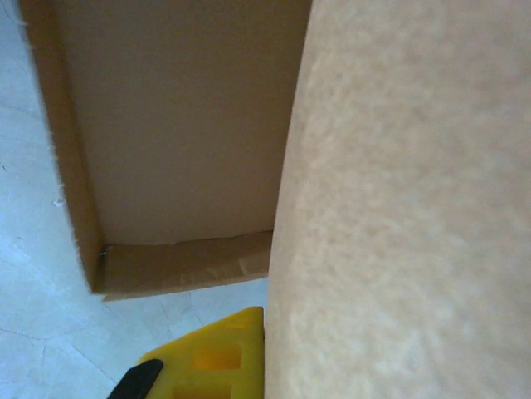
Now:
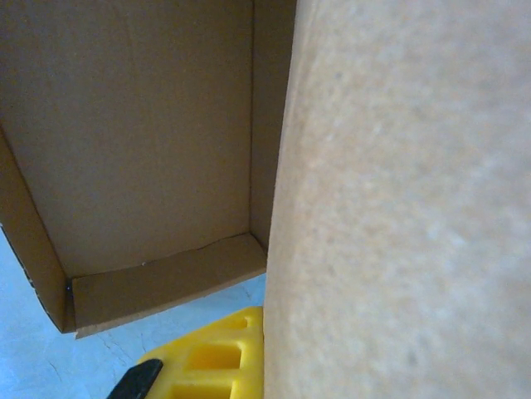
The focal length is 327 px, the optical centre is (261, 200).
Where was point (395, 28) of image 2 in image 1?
moved
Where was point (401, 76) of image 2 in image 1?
moved
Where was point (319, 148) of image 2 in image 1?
moved
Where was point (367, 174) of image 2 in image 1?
moved
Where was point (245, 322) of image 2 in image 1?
moved
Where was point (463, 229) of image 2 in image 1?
moved
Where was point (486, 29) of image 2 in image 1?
moved
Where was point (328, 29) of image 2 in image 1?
moved
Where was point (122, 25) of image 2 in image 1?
out of view
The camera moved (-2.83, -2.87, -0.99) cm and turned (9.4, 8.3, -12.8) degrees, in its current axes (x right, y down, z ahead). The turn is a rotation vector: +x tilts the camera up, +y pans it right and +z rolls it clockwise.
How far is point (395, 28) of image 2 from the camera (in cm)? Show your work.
Same point in image 1: it moved, so can't triangulate
Depth by eye ≈ 4.8 cm
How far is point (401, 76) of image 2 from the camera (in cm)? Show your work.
Same point in image 1: it moved, so can't triangulate
Depth by eye ≈ 4.7 cm
